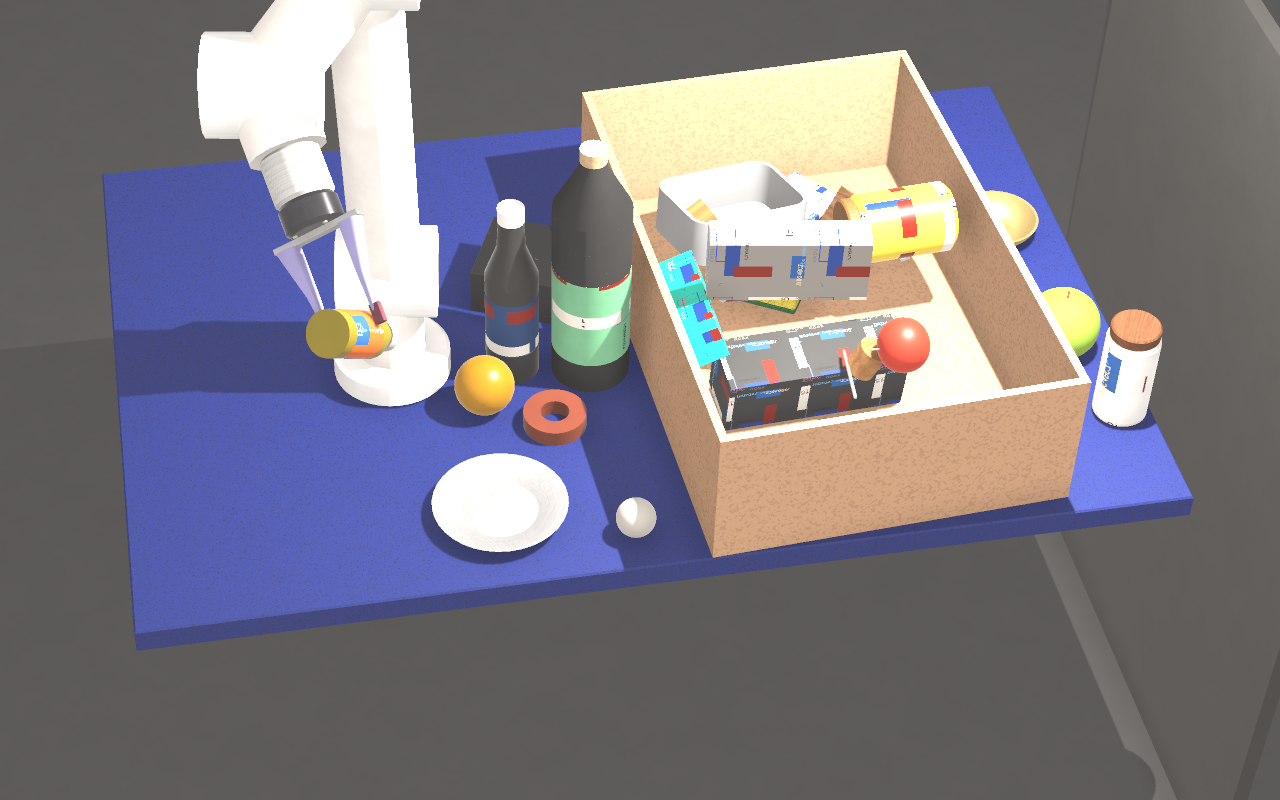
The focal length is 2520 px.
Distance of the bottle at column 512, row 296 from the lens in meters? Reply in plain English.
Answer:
That's 2.74 m.
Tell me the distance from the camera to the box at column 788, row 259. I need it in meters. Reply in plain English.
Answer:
About 2.72 m from the camera.
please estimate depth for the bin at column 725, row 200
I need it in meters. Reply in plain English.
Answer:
Close to 3.01 m.
